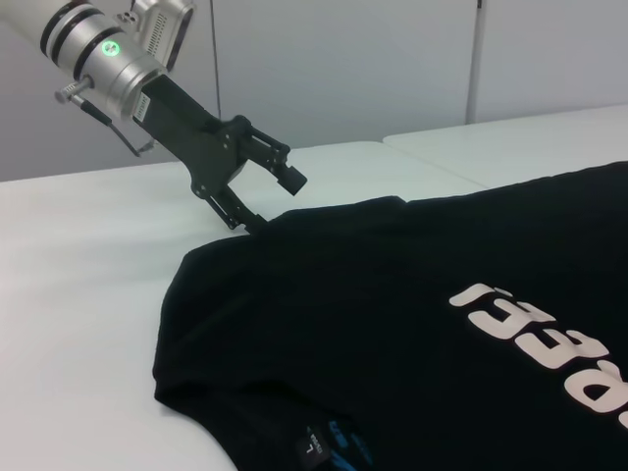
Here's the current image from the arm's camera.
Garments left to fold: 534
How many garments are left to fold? 534 garments
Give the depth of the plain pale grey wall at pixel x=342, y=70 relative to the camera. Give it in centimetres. Approx. 91.8 centimetres.
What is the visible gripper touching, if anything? Its lower finger appears to be touching the edge of the black fabric.
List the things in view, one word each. Garment, table, wall, gripper
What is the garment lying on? The black garment is lying on the white table.
